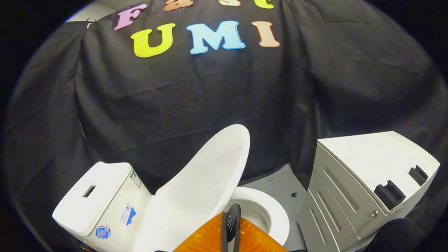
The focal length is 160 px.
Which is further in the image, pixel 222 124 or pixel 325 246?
pixel 222 124

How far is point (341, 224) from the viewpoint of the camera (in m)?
0.241

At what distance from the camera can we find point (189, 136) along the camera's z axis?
3.454ft

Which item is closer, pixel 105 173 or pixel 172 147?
pixel 105 173

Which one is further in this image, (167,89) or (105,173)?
(167,89)

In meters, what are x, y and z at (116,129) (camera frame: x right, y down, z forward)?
(-0.804, -0.012, 0.969)

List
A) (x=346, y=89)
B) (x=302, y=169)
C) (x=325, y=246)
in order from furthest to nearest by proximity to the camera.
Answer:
(x=302, y=169), (x=346, y=89), (x=325, y=246)

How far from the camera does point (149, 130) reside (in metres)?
1.014

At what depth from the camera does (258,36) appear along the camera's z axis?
960 millimetres

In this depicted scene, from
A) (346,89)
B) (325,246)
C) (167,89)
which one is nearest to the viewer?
(325,246)

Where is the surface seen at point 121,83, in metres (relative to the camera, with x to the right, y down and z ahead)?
(-0.728, -0.380, 0.908)

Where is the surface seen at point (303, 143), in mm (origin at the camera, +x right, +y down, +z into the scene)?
(628, 143, 1113)

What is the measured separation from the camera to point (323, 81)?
32.90 inches

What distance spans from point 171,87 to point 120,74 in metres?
0.436

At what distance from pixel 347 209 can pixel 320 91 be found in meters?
0.892

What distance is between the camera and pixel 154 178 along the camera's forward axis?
1.105 meters

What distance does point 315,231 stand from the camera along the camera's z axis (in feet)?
1.212

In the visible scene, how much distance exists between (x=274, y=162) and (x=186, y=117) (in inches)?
32.07

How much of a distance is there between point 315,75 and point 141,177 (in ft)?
5.181

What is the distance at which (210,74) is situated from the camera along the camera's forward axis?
98.0cm

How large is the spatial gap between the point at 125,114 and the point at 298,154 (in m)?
1.412

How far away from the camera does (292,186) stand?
96.8 cm

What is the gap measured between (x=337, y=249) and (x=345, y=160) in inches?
12.04
